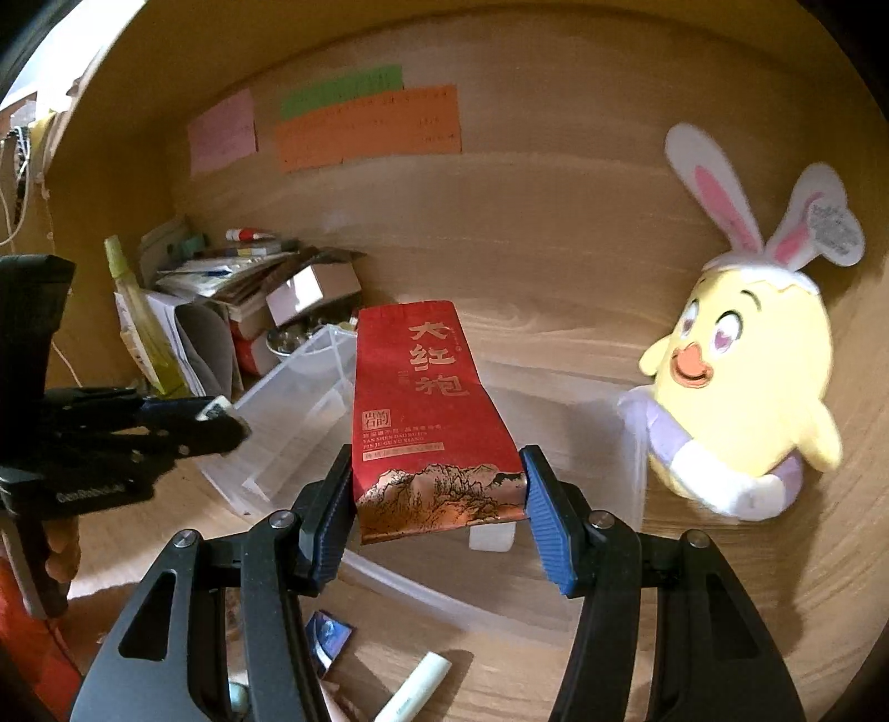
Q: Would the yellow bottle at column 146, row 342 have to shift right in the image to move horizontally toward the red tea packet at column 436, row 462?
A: Yes.
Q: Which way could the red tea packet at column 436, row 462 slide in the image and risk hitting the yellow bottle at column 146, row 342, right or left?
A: Left.
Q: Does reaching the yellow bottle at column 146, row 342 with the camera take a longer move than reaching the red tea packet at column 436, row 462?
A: Yes.
